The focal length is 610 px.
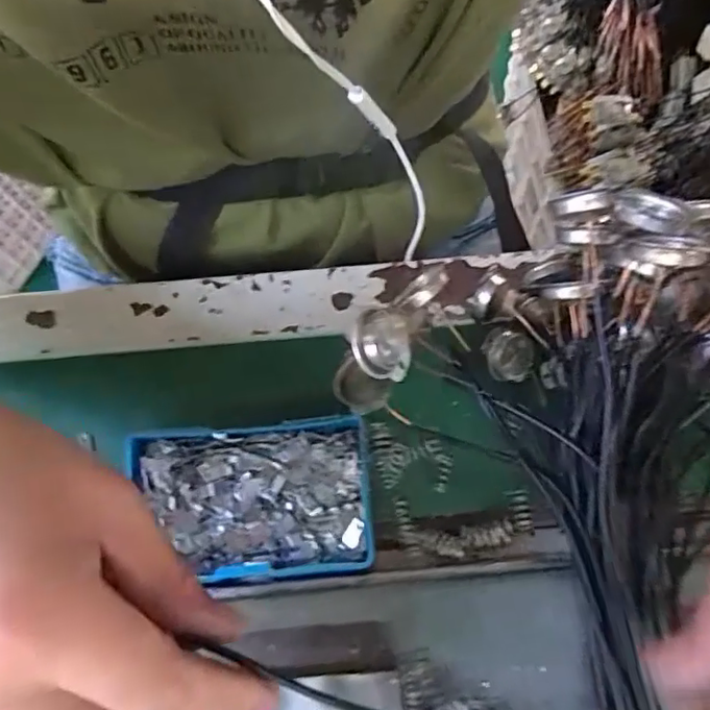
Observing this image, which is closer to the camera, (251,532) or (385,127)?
(385,127)

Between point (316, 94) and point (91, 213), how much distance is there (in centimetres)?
18.6

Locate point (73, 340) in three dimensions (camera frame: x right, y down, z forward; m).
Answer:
(-0.153, -0.008, 0.341)

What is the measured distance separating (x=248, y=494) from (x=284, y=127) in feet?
0.58

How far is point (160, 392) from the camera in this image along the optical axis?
348 millimetres

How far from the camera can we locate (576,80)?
0.75 m

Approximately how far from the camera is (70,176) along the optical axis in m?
0.34

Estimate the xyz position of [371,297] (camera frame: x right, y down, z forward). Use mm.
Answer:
(10, -32, 340)

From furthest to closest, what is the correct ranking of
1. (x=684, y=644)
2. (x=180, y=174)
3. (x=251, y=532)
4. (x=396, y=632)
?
(x=180, y=174) → (x=251, y=532) → (x=396, y=632) → (x=684, y=644)

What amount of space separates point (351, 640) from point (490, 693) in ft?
0.20

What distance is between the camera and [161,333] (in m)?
0.34

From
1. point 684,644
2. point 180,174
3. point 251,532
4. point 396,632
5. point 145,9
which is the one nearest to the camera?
point 684,644

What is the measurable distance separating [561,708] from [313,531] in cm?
12.8

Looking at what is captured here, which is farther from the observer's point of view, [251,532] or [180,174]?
[180,174]

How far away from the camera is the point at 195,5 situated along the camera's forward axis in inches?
9.03

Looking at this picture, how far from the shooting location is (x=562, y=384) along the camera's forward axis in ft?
1.02

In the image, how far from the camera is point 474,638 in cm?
26.3

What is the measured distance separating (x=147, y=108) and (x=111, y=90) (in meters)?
0.02

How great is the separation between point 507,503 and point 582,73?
0.65m

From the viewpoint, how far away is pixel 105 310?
1.136ft

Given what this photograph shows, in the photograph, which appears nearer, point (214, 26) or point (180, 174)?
point (214, 26)

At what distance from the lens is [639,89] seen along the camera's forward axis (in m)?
0.66

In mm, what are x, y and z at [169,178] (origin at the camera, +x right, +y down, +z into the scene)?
(-100, -95, 335)
